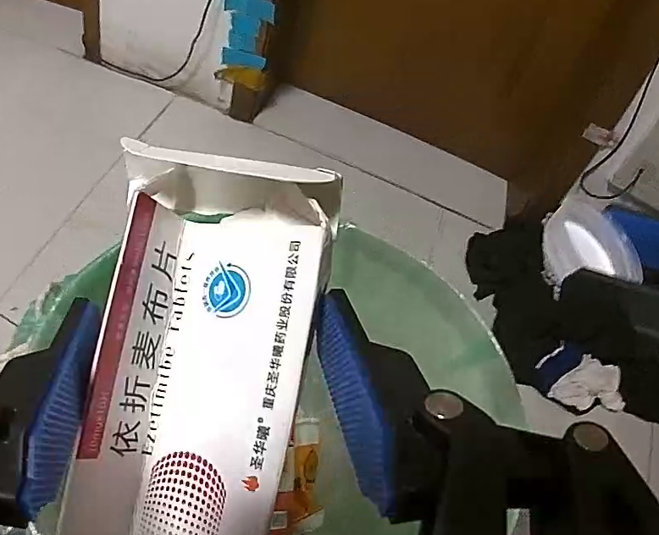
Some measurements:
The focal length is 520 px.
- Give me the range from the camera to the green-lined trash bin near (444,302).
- 291 mm.
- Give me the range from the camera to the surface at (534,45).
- 1196 mm.
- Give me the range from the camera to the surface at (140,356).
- 105 mm.
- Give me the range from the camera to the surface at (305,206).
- 121 mm.
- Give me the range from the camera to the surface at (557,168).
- 1205 mm.
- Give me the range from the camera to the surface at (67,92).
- 1270 mm.
